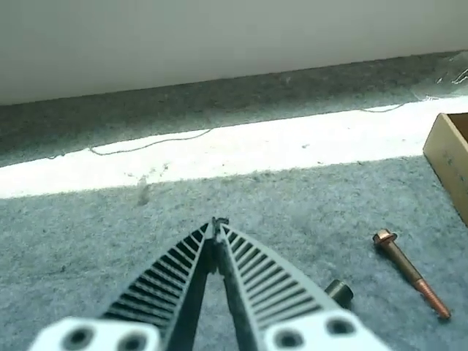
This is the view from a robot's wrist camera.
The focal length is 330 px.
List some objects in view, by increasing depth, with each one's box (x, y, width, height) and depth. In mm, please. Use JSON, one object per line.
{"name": "black cylinder", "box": [325, 279, 29, 29], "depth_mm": 244}
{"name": "copper bolt", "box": [373, 229, 77, 91], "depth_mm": 272}
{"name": "cardboard box", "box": [423, 113, 45, 112], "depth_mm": 316}
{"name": "clear plastic bag", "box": [412, 51, 56, 50], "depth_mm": 451}

